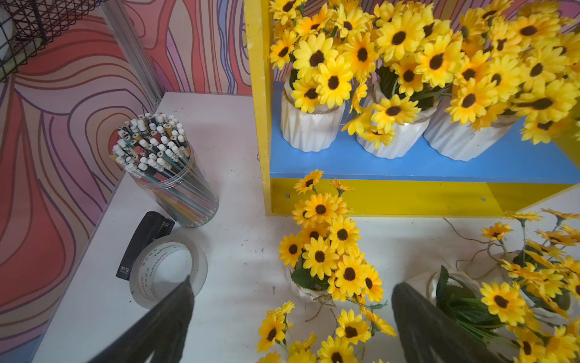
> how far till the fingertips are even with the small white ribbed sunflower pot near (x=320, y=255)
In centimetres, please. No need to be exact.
about 9 cm
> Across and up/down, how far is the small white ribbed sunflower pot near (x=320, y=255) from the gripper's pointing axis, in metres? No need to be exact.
right 0.03 m, then down 0.08 m
